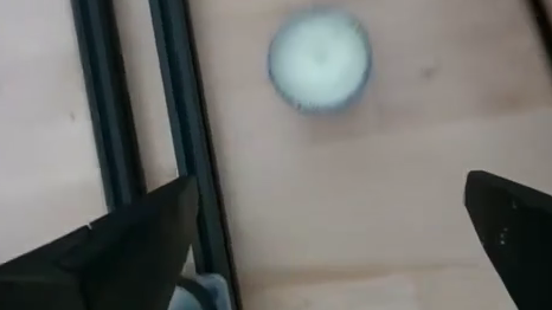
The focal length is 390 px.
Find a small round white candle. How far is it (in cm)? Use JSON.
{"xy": [320, 52], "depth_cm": 22.5}
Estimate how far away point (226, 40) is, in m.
0.263
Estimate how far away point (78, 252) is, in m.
0.064
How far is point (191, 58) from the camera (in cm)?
25.2
